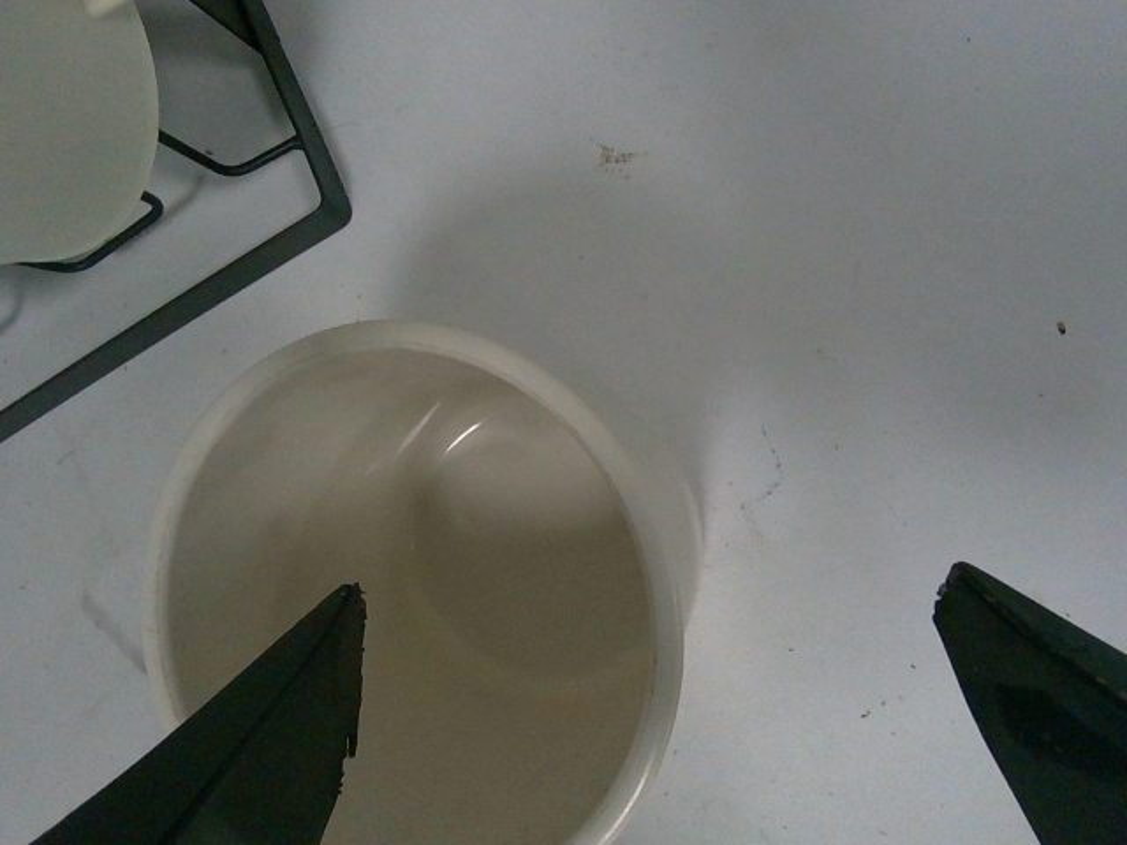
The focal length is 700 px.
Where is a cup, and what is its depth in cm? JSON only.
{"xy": [515, 529], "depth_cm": 19.2}
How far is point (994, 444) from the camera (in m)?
0.16
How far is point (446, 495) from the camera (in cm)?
19.7
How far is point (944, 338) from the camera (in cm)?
16.5
